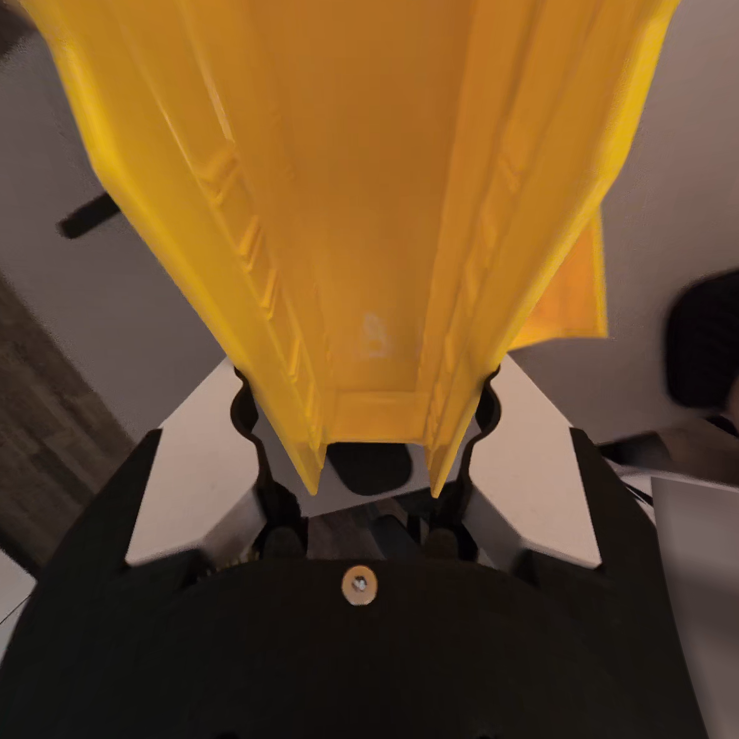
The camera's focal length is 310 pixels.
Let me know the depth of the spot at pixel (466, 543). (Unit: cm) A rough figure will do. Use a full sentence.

The distance between the lens and the spot at pixel (466, 543) is 44 cm.

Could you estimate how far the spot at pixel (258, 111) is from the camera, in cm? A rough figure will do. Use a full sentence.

The spot at pixel (258, 111) has a depth from the camera of 12 cm.

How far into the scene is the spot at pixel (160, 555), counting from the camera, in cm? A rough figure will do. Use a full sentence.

The scene depth at the spot at pixel (160, 555) is 6 cm.

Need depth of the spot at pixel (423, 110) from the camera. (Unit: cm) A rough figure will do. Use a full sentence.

The camera sees the spot at pixel (423, 110) at a depth of 13 cm.

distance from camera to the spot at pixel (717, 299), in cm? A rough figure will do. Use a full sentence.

The estimated depth of the spot at pixel (717, 299) from the camera is 38 cm.

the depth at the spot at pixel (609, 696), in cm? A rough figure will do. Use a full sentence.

The spot at pixel (609, 696) has a depth from the camera of 4 cm.

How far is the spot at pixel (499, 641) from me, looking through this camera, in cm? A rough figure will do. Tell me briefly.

The spot at pixel (499, 641) sits 4 cm from the camera.

